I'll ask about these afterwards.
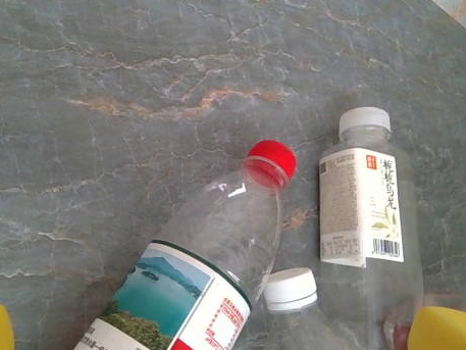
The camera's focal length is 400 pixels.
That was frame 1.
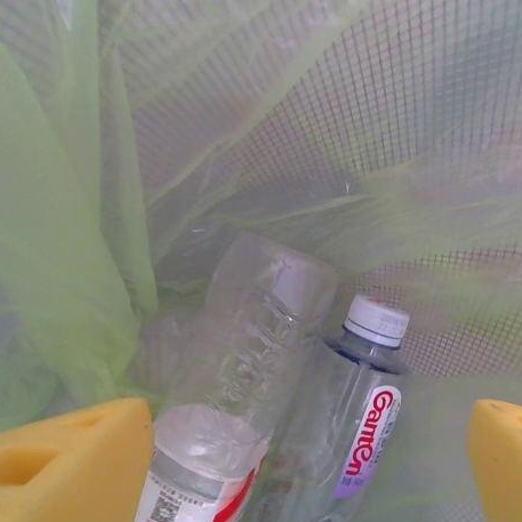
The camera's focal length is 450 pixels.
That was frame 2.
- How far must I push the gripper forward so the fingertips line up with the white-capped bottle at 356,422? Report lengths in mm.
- Roughly 99 millimetres.
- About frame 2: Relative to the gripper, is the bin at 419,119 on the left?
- No
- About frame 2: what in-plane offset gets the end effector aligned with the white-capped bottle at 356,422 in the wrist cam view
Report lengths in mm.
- Move the gripper 24 millimetres right and 106 millimetres down.
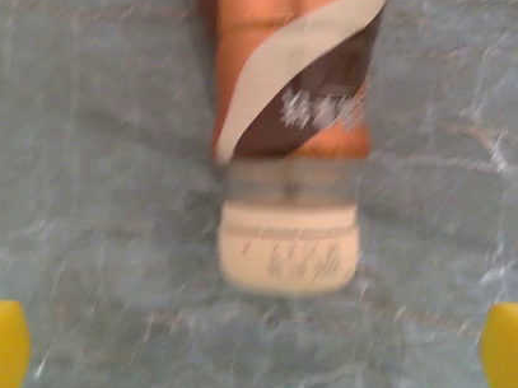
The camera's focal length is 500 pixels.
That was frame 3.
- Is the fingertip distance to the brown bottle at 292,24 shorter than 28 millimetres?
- No
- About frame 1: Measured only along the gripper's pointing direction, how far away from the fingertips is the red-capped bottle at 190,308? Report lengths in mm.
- 69 millimetres.
